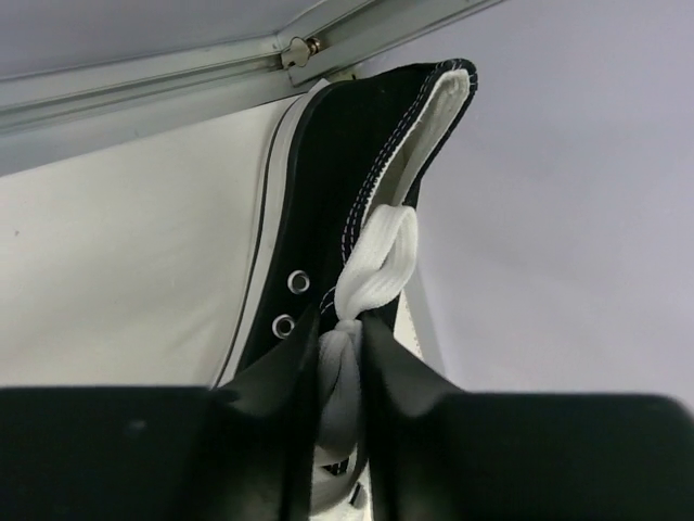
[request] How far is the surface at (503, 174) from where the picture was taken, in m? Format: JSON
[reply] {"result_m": 0.200}
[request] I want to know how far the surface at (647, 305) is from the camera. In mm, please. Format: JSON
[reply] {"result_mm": 180}
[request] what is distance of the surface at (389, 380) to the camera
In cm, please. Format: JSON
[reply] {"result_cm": 8.3}
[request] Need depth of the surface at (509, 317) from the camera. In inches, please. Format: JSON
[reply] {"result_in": 9.2}
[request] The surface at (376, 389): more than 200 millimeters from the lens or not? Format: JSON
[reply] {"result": false}
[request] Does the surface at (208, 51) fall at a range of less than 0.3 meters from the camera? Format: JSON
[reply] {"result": true}
